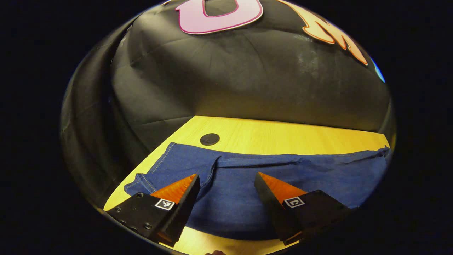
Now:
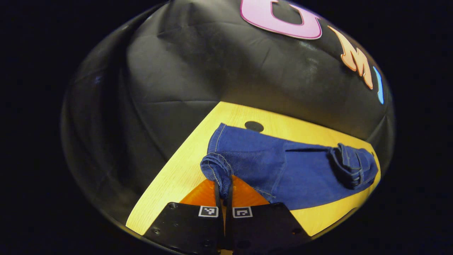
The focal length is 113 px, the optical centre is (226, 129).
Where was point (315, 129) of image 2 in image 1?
[300, 132]
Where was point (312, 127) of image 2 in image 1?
[295, 130]
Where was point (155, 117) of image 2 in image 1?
[147, 134]
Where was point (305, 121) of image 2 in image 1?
[288, 123]
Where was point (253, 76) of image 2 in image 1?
[208, 86]
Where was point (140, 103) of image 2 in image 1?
[134, 124]
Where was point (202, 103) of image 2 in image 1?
[179, 120]
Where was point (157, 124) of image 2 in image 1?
[150, 141]
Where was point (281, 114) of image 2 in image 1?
[255, 120]
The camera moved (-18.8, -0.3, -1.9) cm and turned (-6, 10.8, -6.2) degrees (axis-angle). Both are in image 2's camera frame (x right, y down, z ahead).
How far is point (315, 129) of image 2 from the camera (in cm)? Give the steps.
In image 1: (300, 132)
Lens distortion: too large to triangulate
Depth: about 34.8 cm
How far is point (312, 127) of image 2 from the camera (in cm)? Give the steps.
In image 1: (295, 130)
Lens distortion: too large to triangulate
Depth: about 35.8 cm
